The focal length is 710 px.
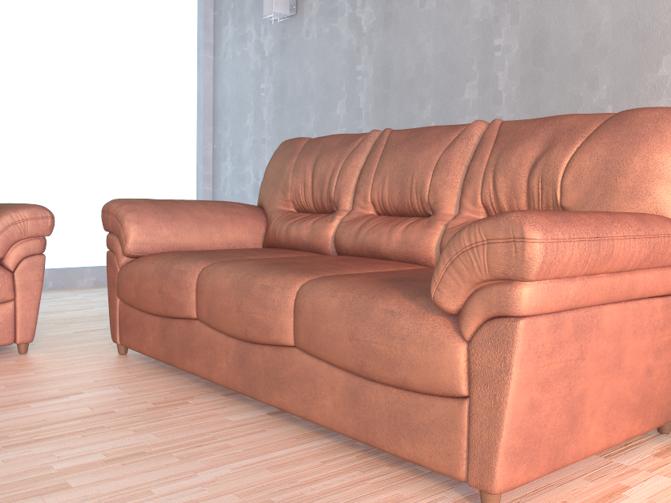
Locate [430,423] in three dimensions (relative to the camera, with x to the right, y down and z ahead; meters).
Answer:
(0.22, 0.39, 1.63)

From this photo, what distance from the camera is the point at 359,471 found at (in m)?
1.77

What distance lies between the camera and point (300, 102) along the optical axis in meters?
4.82

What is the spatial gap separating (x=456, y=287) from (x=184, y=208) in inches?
71.2

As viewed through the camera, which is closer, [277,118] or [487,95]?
[487,95]

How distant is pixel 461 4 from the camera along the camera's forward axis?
3721 mm

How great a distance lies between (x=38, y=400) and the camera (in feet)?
7.70

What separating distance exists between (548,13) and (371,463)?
2422 millimetres

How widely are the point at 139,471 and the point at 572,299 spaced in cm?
110

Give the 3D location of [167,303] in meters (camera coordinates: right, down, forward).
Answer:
(-0.60, 0.19, 2.58)

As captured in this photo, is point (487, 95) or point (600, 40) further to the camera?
point (487, 95)

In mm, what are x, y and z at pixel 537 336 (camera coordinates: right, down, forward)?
(420, 177, 1471)

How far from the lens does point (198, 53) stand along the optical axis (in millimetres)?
5678

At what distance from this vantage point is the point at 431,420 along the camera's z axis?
1.62 m

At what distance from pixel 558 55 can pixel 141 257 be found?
6.86ft

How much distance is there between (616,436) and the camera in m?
1.80

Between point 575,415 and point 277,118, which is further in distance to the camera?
point 277,118

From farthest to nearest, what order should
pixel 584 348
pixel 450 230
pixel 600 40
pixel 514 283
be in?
pixel 600 40, pixel 450 230, pixel 584 348, pixel 514 283

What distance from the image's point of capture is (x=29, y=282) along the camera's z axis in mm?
2967

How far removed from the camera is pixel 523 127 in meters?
2.36

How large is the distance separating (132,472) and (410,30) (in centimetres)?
303

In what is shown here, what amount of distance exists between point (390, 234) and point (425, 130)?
0.46 meters

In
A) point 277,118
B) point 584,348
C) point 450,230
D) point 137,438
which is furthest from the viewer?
point 277,118
